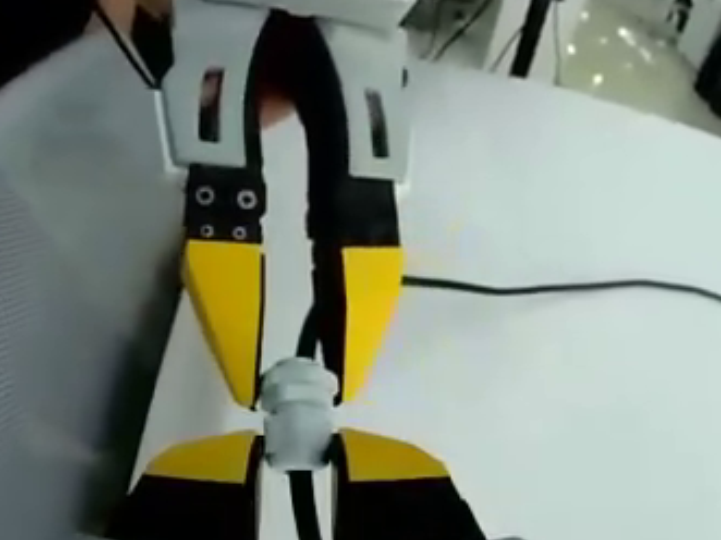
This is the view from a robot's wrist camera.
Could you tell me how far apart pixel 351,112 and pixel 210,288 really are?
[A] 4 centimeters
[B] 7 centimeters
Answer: [B] 7 centimeters
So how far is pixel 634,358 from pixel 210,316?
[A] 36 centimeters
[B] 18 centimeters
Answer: [A] 36 centimeters
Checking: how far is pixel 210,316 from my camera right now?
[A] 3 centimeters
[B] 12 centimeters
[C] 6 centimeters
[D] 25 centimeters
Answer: [B] 12 centimeters
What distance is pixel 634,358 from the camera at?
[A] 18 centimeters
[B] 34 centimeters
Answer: [B] 34 centimeters
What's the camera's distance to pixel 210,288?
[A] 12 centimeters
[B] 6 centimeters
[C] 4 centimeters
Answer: [A] 12 centimeters
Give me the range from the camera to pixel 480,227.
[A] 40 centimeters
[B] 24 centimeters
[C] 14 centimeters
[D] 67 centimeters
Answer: [A] 40 centimeters
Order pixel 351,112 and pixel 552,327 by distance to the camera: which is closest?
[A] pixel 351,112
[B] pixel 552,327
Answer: [A] pixel 351,112
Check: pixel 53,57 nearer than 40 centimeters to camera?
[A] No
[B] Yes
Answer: [B] Yes
